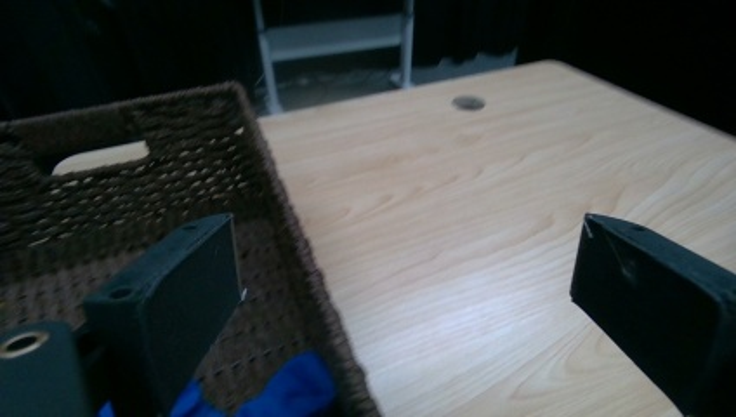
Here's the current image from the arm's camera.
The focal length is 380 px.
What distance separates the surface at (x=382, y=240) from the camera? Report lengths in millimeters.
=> 354
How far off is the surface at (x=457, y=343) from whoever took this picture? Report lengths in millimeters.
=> 277
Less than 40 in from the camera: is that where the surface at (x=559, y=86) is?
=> Yes.
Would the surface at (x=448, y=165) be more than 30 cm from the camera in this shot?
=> Yes.
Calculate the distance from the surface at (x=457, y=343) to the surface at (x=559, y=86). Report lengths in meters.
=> 0.521
